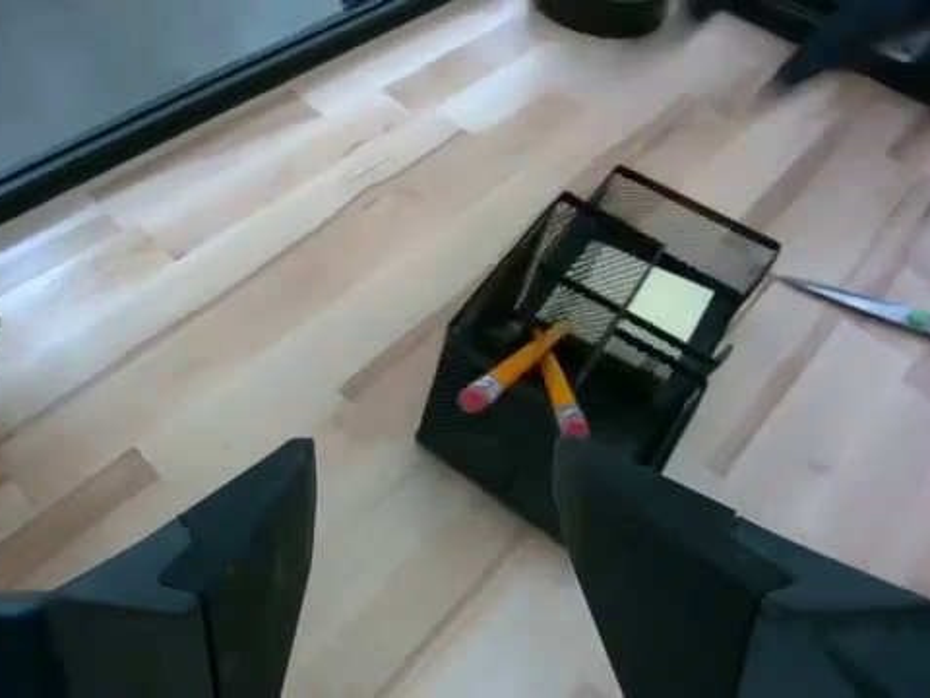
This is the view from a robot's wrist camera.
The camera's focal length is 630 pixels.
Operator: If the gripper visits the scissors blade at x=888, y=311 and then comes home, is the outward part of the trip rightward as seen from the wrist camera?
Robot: yes
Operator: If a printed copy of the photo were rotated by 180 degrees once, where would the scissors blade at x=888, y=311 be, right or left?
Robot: left
